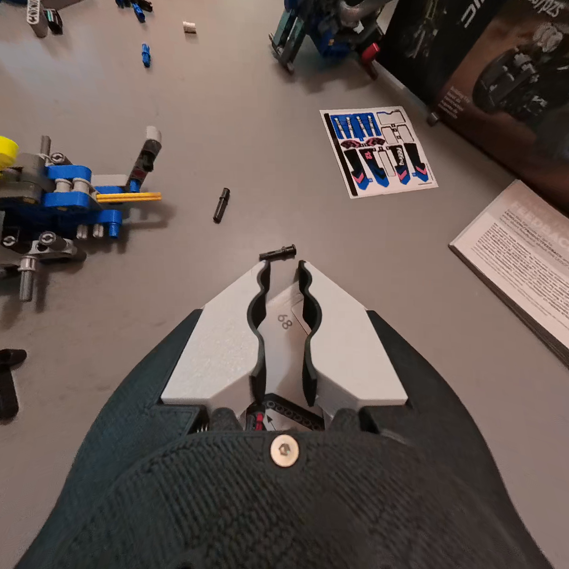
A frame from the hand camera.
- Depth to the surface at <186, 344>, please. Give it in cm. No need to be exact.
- 8 cm
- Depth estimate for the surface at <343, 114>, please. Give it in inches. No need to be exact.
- 8 in
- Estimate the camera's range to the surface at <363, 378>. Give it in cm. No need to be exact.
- 7 cm
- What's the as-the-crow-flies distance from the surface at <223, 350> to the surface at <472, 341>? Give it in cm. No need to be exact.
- 17 cm
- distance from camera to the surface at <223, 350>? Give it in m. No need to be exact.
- 0.08 m
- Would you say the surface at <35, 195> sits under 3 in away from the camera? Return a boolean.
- False
